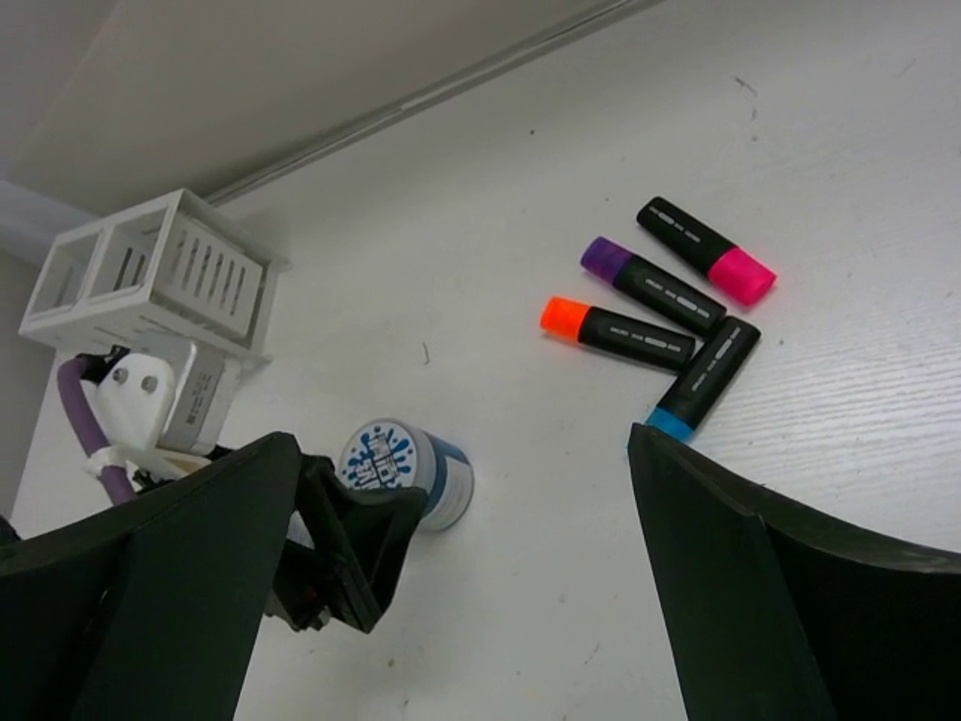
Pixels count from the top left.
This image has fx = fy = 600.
From the camera, how far is the blue highlighter at (x=712, y=368)?
=> 35.2 centimeters
Teleop here, how wide is the pink highlighter at (x=698, y=247) so I can set the jaws?
=> 2.5 centimeters
Looking at this photo, what's the depth of the pink highlighter at (x=698, y=247)?
=> 38.3 centimeters
